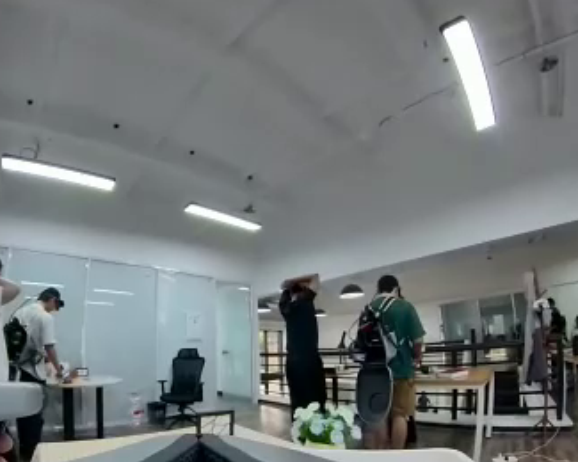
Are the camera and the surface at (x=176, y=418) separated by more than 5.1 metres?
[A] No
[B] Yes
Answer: [A]
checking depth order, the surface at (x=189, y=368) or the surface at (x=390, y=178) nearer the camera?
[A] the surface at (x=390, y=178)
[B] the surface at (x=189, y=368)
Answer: [B]
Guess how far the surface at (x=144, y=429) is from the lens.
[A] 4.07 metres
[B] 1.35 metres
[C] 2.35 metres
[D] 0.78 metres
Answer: [C]
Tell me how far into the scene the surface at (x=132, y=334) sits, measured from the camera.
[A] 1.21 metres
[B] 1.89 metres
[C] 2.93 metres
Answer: [C]
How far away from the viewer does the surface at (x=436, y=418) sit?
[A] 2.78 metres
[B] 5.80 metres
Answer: [A]
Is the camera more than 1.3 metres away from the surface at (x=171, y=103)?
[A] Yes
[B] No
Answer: [A]
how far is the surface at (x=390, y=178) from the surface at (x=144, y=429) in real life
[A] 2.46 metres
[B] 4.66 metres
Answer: [B]
